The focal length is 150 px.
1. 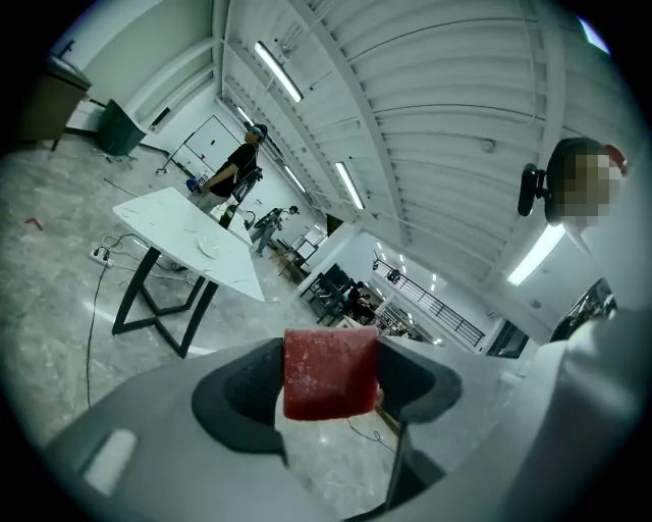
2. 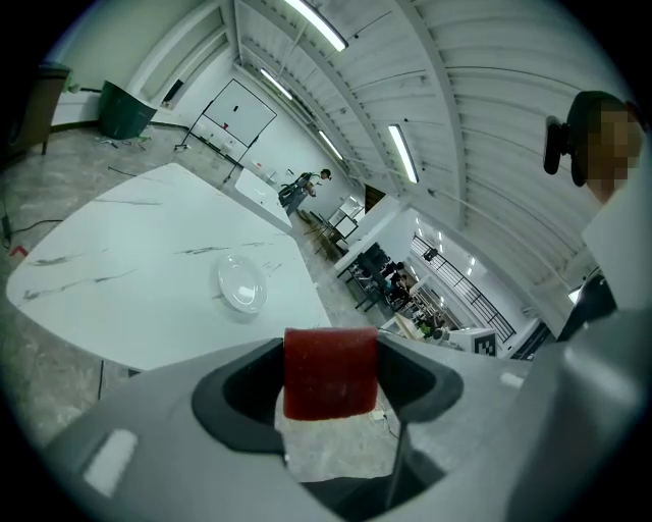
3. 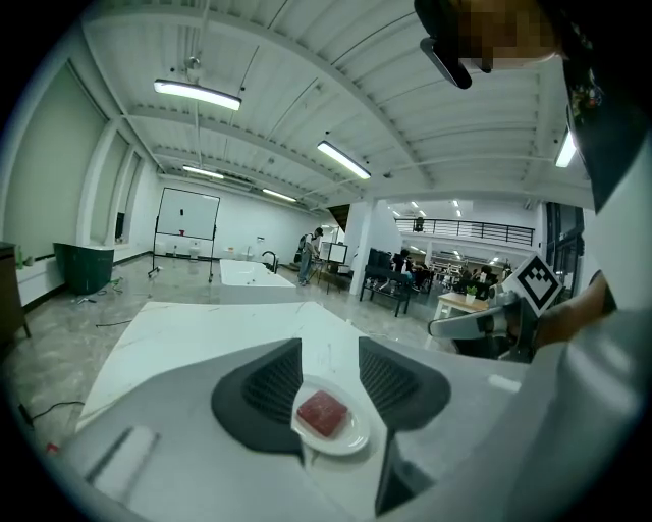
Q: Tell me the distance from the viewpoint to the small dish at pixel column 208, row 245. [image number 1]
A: 0.64 meters.
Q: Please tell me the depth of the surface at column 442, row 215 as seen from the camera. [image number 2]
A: 2.95 meters.
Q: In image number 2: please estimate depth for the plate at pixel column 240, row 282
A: 0.34 meters.
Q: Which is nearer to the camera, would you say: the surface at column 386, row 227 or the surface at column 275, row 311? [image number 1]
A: The surface at column 275, row 311.
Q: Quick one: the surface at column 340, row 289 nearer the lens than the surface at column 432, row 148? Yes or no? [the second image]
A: No.
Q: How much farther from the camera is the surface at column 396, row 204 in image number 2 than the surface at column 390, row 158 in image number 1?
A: 1.99 meters.
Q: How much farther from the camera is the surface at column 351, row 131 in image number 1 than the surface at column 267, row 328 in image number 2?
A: 1.78 meters.
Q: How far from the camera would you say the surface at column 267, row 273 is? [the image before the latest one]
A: 0.46 meters.
